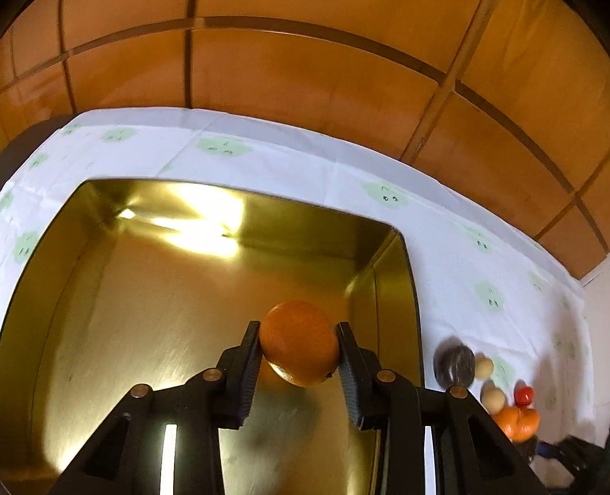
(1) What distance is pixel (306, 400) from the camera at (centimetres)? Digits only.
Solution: 14.1
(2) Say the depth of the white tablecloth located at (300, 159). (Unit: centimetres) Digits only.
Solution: 28.9
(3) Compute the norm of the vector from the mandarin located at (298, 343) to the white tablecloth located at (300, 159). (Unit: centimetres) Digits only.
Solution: 24.5
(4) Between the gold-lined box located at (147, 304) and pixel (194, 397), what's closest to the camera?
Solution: pixel (194, 397)
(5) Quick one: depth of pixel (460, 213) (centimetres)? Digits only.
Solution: 32.1
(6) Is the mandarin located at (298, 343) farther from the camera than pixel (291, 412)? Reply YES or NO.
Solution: NO
